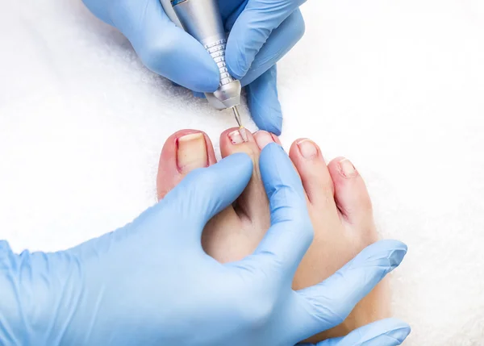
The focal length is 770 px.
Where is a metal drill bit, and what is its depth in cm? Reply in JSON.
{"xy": [239, 124], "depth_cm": 31.0}
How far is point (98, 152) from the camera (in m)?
0.306
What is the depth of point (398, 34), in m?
0.357
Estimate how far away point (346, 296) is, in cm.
28.4
